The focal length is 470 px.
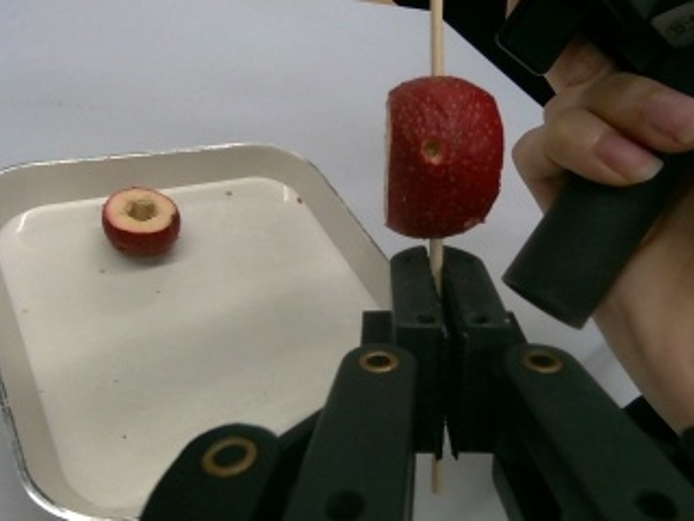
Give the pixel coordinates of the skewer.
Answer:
(437, 53)

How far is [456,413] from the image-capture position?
0.077 m

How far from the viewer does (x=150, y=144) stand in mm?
257

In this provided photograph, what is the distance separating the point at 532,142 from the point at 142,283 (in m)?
0.157

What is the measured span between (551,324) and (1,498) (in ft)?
0.811

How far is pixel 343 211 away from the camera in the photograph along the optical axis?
0.242 m

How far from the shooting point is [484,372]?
0.244ft

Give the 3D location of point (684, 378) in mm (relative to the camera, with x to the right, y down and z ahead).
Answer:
(82, 29, 108)

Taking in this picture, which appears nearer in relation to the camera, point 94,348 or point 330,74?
point 94,348

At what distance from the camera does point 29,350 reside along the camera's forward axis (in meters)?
0.168

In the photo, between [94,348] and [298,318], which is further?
[298,318]

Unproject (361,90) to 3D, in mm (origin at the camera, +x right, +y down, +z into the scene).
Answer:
(12, -135, 374)

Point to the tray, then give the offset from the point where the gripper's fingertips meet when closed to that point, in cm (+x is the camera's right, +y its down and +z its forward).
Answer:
[142,220], offset (-10.6, -2.5, 9.5)

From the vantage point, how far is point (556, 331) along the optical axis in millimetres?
257

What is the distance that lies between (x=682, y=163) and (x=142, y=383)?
0.584ft

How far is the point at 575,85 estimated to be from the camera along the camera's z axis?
0.414 feet

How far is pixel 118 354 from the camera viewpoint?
6.89 inches

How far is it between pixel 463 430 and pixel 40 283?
173 millimetres

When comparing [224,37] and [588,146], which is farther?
[224,37]
